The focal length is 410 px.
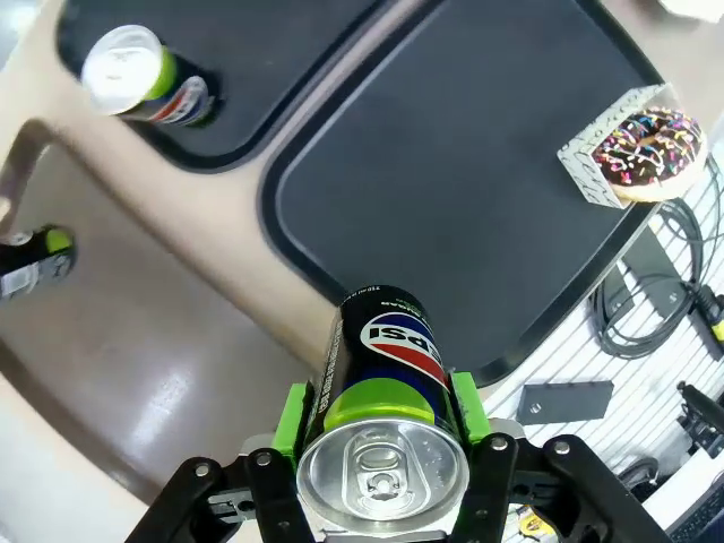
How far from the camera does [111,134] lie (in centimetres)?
29.2

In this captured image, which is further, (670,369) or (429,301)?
(670,369)

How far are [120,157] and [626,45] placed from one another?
0.452 meters

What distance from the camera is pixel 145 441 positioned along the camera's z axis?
374 millimetres

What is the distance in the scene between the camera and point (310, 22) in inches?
10.68

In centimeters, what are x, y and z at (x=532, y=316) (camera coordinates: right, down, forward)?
(14.8, 3.4, 33.5)

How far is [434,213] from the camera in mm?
311

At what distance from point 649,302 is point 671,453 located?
36.2 cm

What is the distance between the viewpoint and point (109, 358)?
0.346m

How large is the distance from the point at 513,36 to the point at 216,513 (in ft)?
1.148

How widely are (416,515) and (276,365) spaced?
25.7 cm

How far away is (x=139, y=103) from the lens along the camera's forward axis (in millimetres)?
183

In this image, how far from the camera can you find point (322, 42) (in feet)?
0.906

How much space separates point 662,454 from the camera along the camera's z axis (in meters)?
0.572

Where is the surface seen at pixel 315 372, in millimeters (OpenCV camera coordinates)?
(-40, 83, 347)

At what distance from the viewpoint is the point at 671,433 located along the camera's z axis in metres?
0.562

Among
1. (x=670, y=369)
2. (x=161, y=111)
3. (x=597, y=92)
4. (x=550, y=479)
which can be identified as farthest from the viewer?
(x=670, y=369)

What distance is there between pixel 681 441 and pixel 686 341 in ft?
0.752

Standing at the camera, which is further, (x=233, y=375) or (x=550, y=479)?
(x=233, y=375)

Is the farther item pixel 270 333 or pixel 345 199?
pixel 270 333

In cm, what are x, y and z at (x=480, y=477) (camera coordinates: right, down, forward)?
(2.9, 4.8, 8.8)

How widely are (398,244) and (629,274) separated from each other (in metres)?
0.365

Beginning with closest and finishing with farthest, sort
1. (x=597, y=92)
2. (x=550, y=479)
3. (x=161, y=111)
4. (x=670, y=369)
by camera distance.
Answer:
(x=550, y=479)
(x=161, y=111)
(x=597, y=92)
(x=670, y=369)
